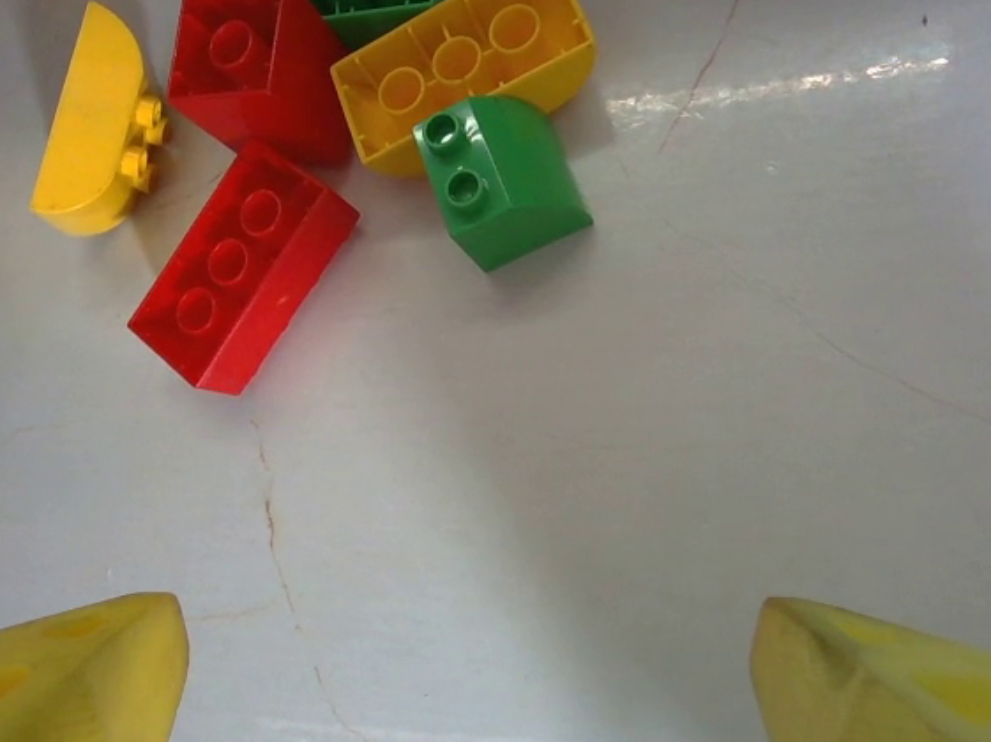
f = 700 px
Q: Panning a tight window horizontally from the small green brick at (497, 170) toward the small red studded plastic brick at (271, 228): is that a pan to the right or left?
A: left
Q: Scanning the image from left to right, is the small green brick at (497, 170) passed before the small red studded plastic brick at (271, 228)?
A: no
